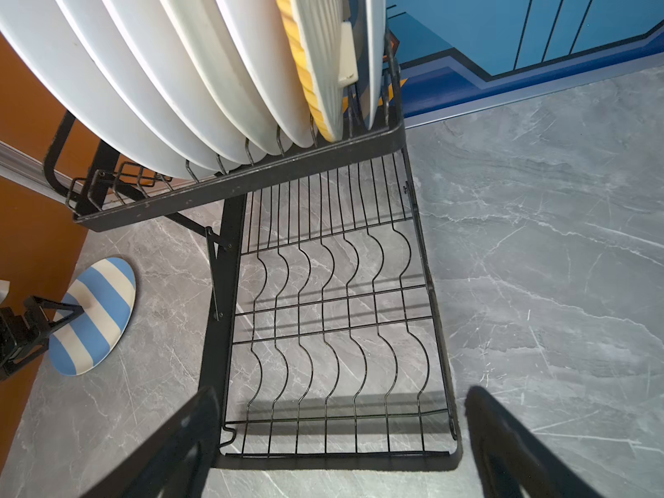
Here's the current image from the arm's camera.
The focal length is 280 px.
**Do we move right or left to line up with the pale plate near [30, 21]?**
Confirmed: left.

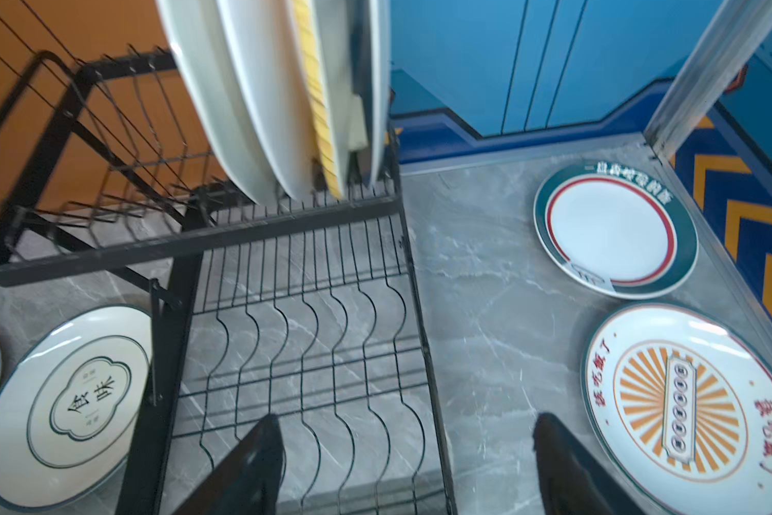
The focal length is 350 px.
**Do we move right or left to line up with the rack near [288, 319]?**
Confirmed: left.

